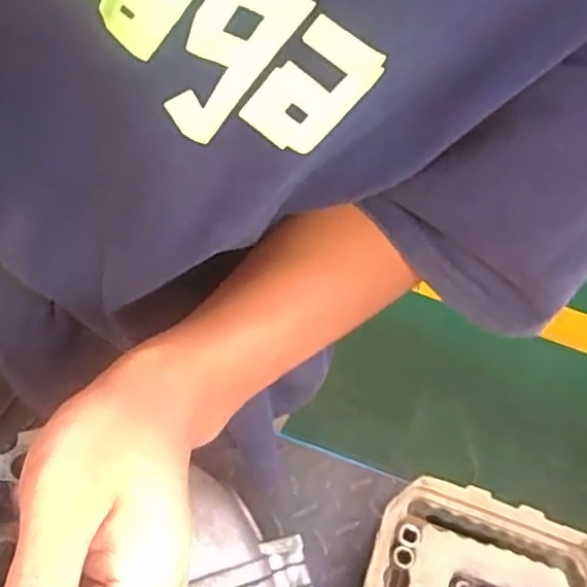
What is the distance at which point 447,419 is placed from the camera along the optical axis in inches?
53.41

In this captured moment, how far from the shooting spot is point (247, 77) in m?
0.23

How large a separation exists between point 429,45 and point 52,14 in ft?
0.43

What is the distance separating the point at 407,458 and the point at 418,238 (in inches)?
40.64

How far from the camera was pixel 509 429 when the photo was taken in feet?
4.53

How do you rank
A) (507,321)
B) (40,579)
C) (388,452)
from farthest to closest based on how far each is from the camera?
(388,452) > (507,321) > (40,579)

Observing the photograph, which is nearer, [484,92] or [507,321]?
[484,92]

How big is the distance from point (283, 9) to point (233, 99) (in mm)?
36

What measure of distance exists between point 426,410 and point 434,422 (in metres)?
0.03

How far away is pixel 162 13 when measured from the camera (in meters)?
0.20

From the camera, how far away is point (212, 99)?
0.750 feet

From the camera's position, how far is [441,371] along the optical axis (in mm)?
1403

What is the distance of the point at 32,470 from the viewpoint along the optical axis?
0.21m

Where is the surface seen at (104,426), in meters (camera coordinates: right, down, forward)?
(-0.068, 0.048, 0.231)

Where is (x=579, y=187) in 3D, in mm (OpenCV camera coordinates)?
(107, -41, 267)

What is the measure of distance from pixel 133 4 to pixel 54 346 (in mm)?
247

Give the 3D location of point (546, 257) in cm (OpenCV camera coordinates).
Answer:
(10.7, -1.6, 30.0)

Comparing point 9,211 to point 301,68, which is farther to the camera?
point 9,211

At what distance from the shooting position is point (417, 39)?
0.23m

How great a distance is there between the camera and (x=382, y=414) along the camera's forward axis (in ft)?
4.34

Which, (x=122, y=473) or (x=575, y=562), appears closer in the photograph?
(x=122, y=473)

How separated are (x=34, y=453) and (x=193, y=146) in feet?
0.41

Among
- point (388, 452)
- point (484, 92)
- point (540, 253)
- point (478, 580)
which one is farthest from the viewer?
point (388, 452)
